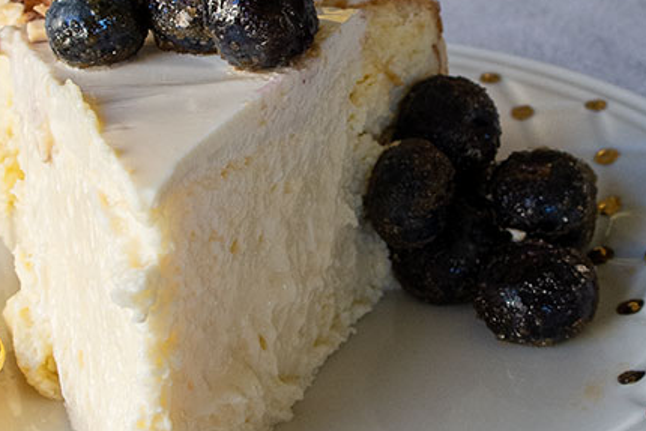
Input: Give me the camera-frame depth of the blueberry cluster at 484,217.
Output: Close to 301 millimeters.
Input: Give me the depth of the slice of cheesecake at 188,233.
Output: Close to 257 millimeters.
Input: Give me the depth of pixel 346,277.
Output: Close to 302 millimeters.
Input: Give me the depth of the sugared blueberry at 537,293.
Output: Close to 286 millimeters.
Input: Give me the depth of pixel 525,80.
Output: Close to 331 millimeters.
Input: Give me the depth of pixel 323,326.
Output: Close to 298 millimeters.
